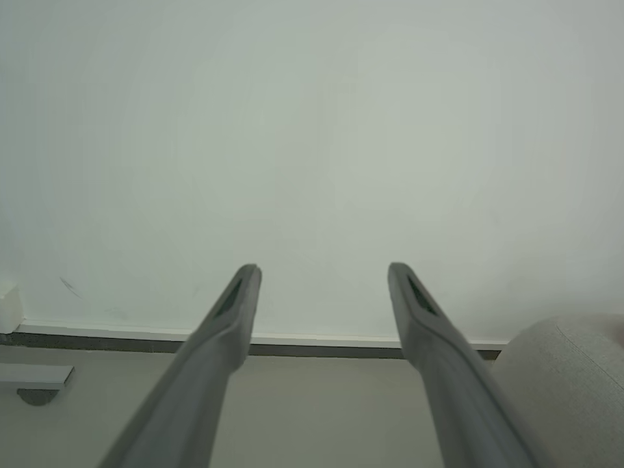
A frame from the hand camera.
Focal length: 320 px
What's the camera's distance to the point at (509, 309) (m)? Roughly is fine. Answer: 0.83 metres
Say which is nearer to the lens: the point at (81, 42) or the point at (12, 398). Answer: The point at (81, 42)
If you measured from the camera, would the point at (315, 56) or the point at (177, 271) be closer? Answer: The point at (315, 56)
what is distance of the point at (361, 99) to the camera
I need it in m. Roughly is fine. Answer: 0.57 metres
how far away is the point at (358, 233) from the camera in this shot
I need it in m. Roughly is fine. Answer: 0.68 metres
